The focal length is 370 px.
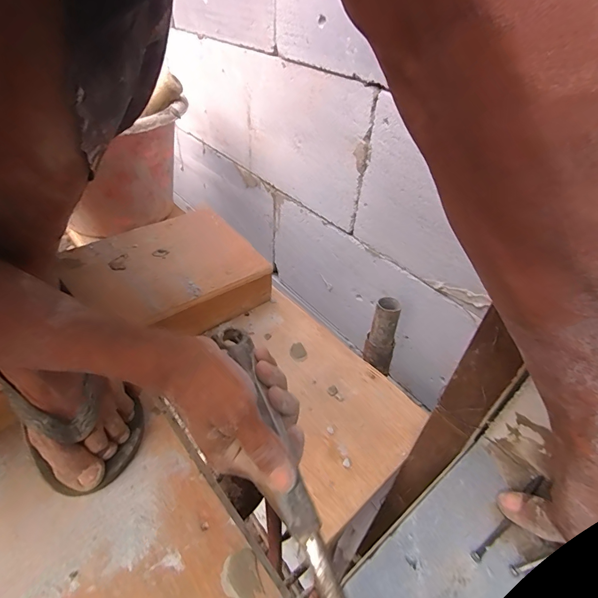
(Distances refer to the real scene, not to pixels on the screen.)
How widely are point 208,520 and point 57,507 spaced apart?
131mm

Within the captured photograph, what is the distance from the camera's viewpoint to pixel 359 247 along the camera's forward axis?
550mm

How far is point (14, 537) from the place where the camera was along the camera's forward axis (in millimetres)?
304

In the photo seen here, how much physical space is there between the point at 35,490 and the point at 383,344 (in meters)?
0.396

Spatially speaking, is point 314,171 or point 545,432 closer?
point 545,432

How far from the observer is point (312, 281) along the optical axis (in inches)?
26.65

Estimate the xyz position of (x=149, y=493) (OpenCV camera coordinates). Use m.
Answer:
(-0.134, 0.175, 0.332)

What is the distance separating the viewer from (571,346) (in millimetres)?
158

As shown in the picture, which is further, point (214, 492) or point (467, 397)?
point (214, 492)

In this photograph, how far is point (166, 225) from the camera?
1.755ft

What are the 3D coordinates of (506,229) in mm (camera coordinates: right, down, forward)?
(81, -27, 144)

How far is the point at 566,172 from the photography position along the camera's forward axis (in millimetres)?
118

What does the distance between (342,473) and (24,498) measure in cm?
28.7

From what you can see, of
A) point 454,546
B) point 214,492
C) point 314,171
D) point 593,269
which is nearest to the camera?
point 593,269

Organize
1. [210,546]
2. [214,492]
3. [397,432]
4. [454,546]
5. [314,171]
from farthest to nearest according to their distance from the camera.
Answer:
[314,171]
[397,432]
[214,492]
[210,546]
[454,546]

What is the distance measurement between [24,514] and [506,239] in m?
0.415

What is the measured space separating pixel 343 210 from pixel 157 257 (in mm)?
270

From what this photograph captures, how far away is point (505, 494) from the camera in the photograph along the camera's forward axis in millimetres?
275

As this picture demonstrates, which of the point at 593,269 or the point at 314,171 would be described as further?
the point at 314,171

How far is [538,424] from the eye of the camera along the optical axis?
0.280 m

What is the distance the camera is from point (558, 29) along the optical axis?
10.3 cm

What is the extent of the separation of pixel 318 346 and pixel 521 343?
0.311 metres

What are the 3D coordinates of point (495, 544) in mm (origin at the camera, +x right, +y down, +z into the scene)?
(137, 171, 257)
